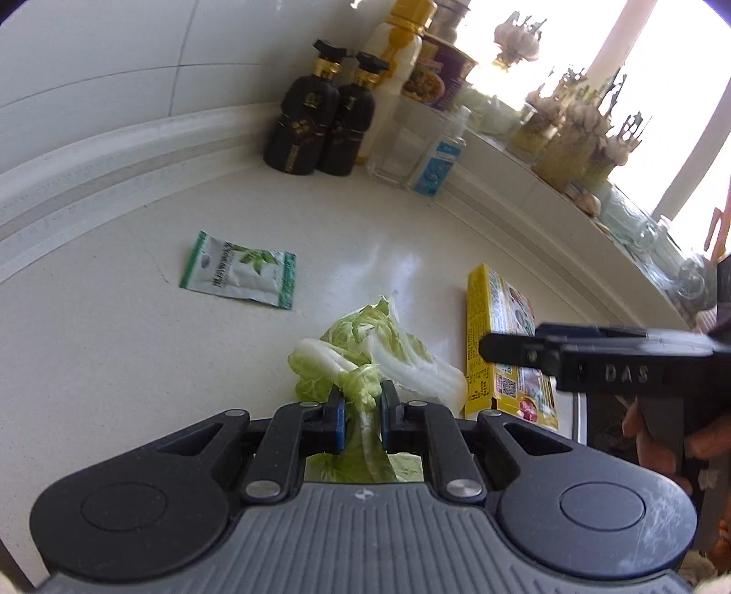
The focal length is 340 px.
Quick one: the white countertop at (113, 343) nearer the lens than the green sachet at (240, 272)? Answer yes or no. Yes.
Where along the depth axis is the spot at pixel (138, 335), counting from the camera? 0.147 metres.
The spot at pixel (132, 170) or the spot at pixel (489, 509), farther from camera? The spot at pixel (132, 170).
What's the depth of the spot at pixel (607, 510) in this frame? 0.041 metres.
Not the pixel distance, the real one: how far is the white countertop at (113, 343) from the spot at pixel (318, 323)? 0.123 metres.
